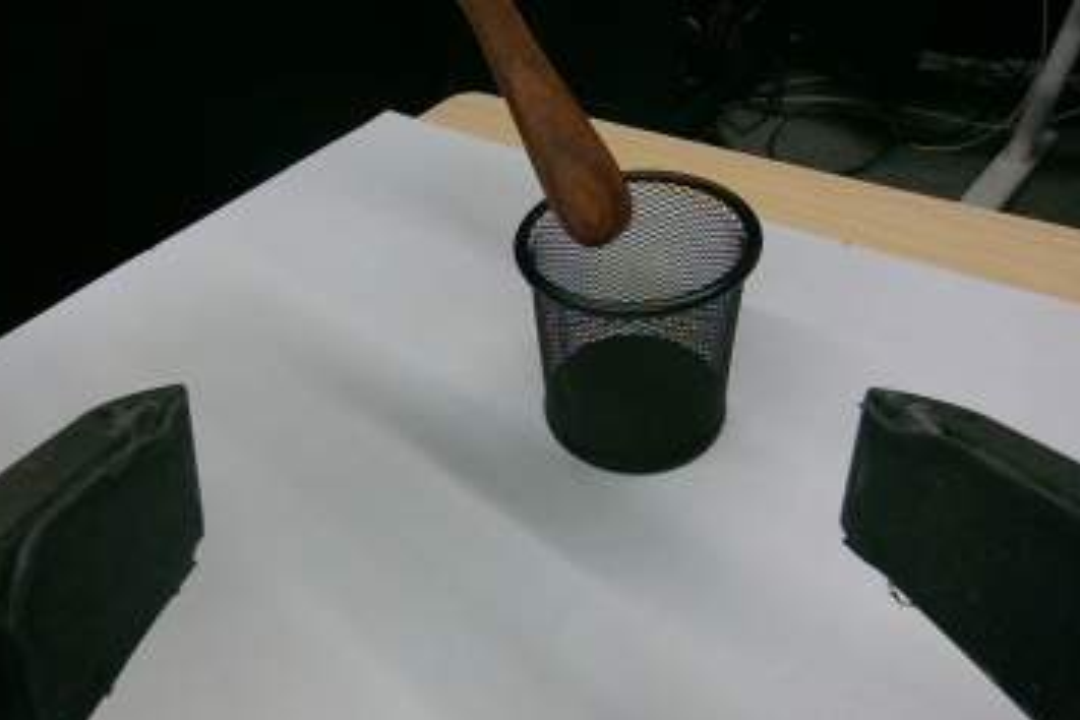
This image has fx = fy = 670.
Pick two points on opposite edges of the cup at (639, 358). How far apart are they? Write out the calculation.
Actual size ≈ 12.7 cm
Edge pixels: (639, 172), (639, 471)
Size in pixels = 471 - 172 = 299 px
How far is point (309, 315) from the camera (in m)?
0.41
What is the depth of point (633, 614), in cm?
24.7
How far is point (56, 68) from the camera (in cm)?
64.8
